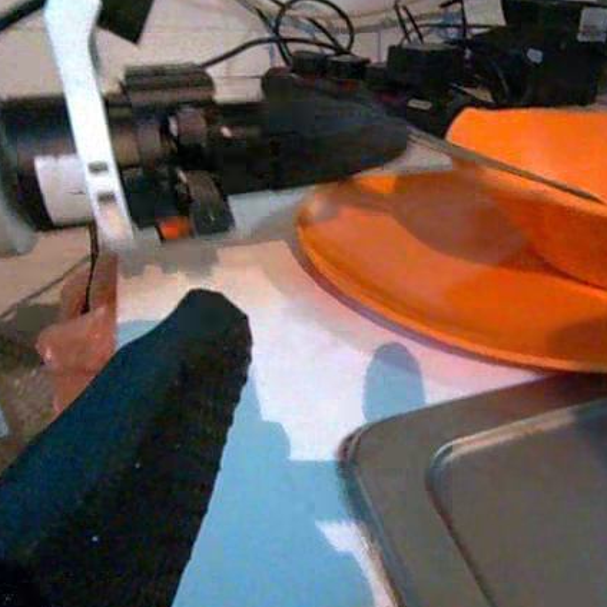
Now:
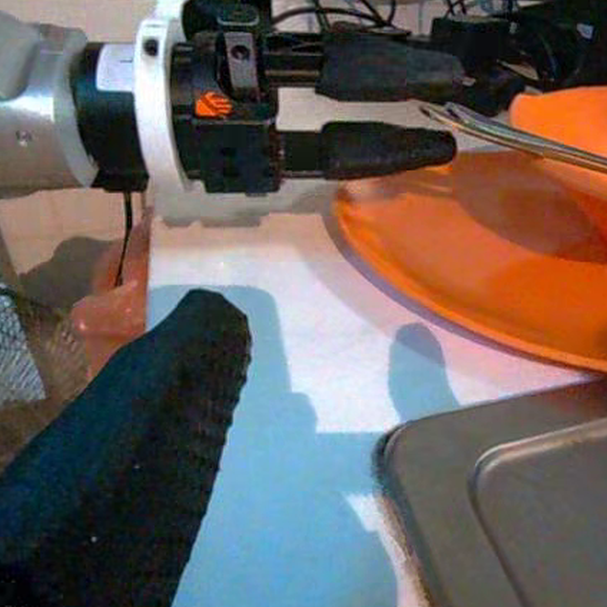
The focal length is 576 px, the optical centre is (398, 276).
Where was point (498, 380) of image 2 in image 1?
[457, 381]
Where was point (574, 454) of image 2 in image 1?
[526, 445]
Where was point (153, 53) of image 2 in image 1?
moved
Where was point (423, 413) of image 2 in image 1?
[385, 413]
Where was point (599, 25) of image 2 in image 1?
[547, 50]
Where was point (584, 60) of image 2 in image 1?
[534, 83]
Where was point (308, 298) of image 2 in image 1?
[275, 314]
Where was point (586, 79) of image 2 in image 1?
[537, 100]
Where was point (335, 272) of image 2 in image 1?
[300, 289]
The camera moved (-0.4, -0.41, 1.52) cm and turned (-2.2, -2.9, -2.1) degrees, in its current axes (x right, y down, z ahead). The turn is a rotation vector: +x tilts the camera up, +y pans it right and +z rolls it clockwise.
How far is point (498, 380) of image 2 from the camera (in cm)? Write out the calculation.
Match in image 1: (457, 381)
Lens distortion: small
Corrected for the turn = (457, 381) rotated by (2.2, 2.9, 2.1) degrees = (483, 362)
Parallax in y = 362 - 380 = -18 px
Pixels from centre = 362 - 276 = 86 px
Depth = (focal length * move down - pixels from centre * move ahead) / parallax = (576 * (-0.41) - 86 * 1.52) / (-18) = (-236.16 - 130.72) / (-18) = -366.88 / (-18) = 20.4 cm
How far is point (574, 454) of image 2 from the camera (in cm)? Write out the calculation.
Match in image 1: (526, 445)
Lens distortion: small
Corrected for the turn = (526, 445) rotated by (2.2, 2.9, 2.1) degrees = (549, 428)
Parallax in y = 428 - 454 = -26 px
Pixels from centre = 428 - 276 = 152 px
Depth = (focal length * move down - pixels from centre * move ahead) / parallax = (576 * (-0.41) - 152 * 1.52) / (-26) = (-236.16 - 231.04) / (-26) = -467.2 / (-26) = 18.0 cm
